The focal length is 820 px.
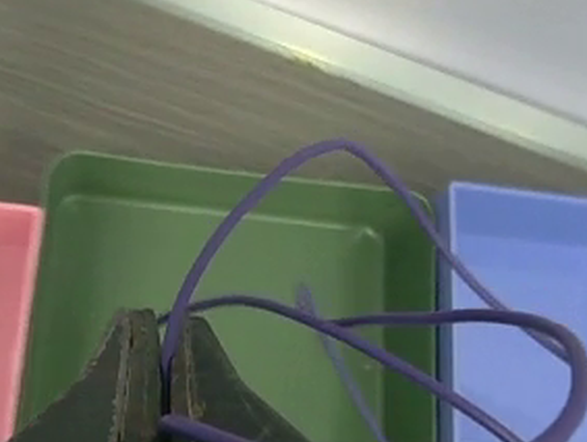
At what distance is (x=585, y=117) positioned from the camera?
1.696 ft

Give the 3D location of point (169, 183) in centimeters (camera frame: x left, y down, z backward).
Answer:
(6.1, -1.8, -39.6)

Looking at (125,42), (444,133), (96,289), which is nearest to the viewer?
(96,289)

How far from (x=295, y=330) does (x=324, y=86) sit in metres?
0.140

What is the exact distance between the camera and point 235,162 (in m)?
0.441

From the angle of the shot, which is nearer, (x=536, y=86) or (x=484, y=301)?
(x=484, y=301)

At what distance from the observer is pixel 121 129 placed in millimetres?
429

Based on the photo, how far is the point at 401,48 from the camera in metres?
0.499

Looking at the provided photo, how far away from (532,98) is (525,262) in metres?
0.109

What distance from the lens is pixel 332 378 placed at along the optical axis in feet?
1.385

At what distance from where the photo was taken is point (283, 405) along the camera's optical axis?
0.412m

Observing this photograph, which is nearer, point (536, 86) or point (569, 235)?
point (569, 235)

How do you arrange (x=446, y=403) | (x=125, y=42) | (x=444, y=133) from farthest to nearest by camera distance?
(x=444, y=133) → (x=125, y=42) → (x=446, y=403)

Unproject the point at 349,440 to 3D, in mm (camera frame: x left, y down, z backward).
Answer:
(-27, 110, -415)

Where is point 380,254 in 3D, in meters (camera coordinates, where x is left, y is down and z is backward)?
(-0.045, 0.018, -0.446)

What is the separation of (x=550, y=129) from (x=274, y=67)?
0.570 feet

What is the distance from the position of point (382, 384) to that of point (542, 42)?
203mm

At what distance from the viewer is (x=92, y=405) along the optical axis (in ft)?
0.308

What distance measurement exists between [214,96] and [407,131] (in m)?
0.111

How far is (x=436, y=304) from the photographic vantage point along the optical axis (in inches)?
15.54

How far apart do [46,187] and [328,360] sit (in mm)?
169

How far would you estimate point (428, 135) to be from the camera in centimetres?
47.4

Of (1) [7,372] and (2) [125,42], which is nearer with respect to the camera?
(1) [7,372]
